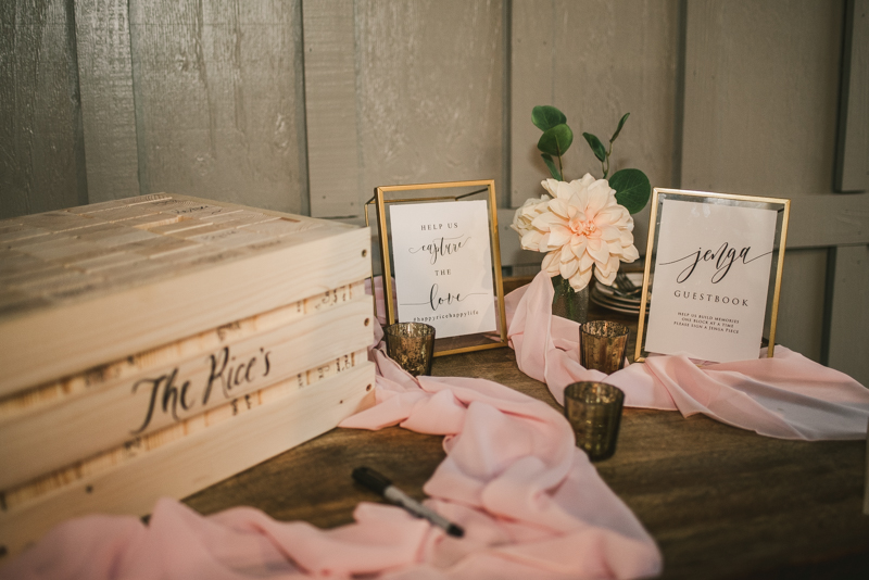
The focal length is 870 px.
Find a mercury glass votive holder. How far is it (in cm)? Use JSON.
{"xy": [594, 416], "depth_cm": 78.3}
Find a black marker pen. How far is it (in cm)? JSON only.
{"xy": [403, 499], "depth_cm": 72.6}
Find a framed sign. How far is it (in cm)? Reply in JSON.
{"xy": [443, 262], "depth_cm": 103.6}
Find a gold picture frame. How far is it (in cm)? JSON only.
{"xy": [493, 247], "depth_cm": 105.9}
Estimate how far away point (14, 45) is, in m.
1.085
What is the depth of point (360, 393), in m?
0.863
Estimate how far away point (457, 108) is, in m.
1.275
